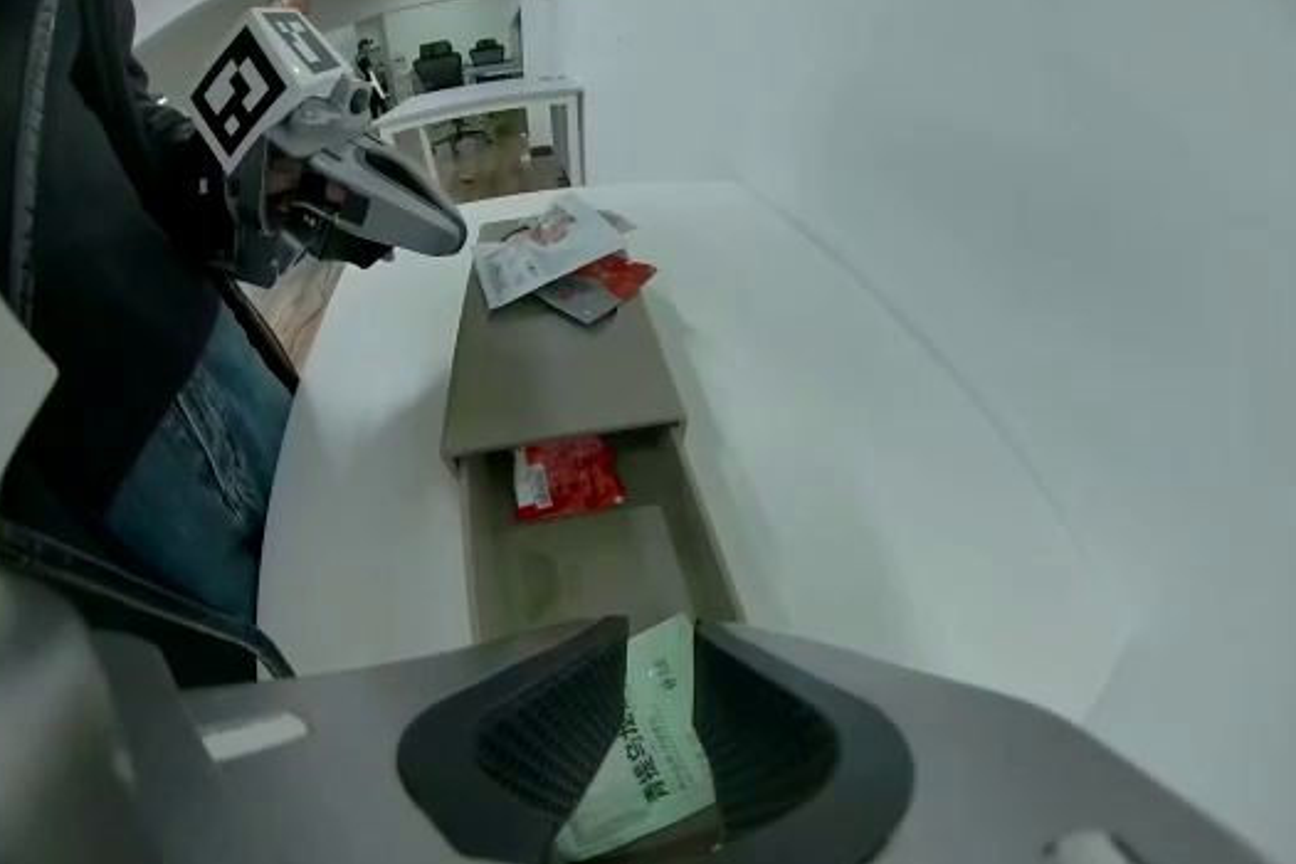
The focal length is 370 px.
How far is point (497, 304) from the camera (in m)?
0.21
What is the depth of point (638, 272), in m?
0.23
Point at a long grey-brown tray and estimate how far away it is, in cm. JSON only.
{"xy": [559, 391], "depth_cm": 17.9}
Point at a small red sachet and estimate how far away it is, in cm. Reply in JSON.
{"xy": [564, 477], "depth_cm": 20.3}
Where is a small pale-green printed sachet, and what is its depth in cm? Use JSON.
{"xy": [648, 749], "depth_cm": 14.1}
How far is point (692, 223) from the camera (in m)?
0.44
